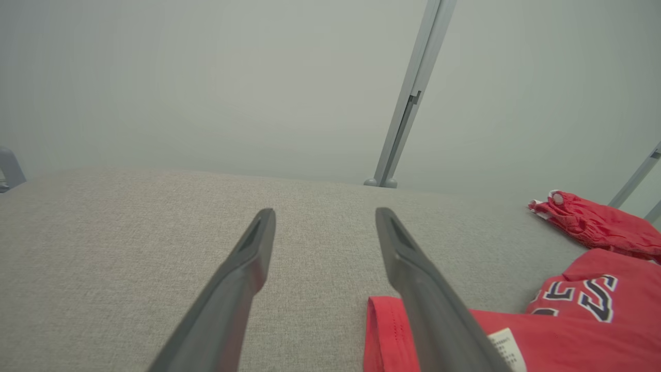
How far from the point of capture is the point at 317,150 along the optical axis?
68.7 centimetres

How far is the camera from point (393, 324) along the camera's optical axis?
0.631 feet

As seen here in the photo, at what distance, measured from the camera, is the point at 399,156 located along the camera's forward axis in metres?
0.751

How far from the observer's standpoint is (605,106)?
2.414 feet

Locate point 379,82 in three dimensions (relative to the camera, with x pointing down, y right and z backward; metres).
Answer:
(-0.281, 0.119, -0.616)

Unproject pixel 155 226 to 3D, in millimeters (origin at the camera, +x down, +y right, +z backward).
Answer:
(30, -187, -265)

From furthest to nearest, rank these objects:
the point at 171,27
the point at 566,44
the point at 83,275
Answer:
the point at 566,44 → the point at 171,27 → the point at 83,275

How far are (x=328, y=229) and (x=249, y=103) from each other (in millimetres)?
433

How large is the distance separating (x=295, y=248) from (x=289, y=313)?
7.6 cm

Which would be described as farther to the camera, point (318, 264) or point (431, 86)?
point (431, 86)

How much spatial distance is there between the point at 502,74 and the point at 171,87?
2.682ft

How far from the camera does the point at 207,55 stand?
0.529m

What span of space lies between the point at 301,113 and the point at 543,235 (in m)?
0.544

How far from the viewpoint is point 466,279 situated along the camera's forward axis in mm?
271

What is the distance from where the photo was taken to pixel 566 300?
203mm

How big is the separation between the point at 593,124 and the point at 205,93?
1.135m

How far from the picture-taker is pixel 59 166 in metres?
0.595

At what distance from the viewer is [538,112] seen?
723mm

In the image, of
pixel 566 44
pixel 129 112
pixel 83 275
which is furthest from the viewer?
pixel 566 44

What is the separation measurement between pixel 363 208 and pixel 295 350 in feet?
0.716

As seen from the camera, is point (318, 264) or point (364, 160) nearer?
point (318, 264)

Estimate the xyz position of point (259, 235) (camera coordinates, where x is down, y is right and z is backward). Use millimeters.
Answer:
(13, -25, -86)
